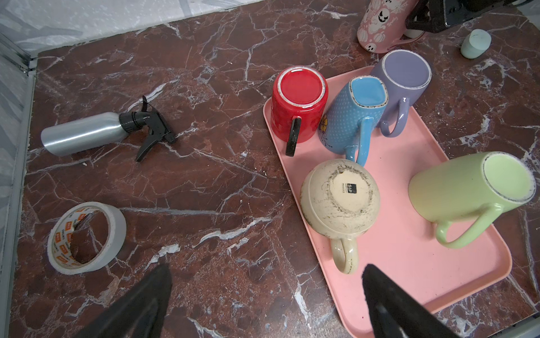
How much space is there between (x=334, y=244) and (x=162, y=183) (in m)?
0.288

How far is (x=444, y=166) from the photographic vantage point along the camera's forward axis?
10.56 inches

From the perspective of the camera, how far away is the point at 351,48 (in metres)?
0.421

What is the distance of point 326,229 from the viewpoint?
0.233 m

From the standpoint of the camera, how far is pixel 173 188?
32.0 centimetres

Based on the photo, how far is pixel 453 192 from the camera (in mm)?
245

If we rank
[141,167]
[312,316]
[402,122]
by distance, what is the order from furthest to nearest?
[141,167], [402,122], [312,316]

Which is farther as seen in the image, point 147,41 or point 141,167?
point 147,41

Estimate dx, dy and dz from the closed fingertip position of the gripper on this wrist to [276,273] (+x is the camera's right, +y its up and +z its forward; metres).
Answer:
(0.011, -0.094, 0.185)

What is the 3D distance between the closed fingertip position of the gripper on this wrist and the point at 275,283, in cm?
21.0

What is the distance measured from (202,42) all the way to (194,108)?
0.164 metres

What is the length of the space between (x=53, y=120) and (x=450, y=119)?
761mm

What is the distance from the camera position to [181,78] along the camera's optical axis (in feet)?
1.291

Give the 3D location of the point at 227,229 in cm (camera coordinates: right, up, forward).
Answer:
(-6.5, -9.1, 29.9)

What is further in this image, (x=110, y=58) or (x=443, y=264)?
(x=110, y=58)

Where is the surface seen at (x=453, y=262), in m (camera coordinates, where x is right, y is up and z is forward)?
(0.274, -0.131, 0.281)

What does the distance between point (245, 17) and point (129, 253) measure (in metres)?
0.510

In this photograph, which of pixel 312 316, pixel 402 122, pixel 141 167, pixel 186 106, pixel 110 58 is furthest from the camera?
pixel 110 58

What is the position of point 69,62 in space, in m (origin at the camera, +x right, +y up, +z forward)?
(-0.430, 0.212, 0.408)

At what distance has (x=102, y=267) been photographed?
10.97 inches

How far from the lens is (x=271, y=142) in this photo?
347 mm

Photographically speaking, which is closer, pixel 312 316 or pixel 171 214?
pixel 312 316

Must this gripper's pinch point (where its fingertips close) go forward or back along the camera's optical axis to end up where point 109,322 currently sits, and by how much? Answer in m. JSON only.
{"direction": "back", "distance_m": 0.033}

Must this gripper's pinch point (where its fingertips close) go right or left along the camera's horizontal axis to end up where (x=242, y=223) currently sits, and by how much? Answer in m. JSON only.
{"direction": "left", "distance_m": 0.042}

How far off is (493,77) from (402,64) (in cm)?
28.3

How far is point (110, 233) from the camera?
0.897ft

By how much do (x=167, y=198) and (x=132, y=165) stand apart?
0.290 ft
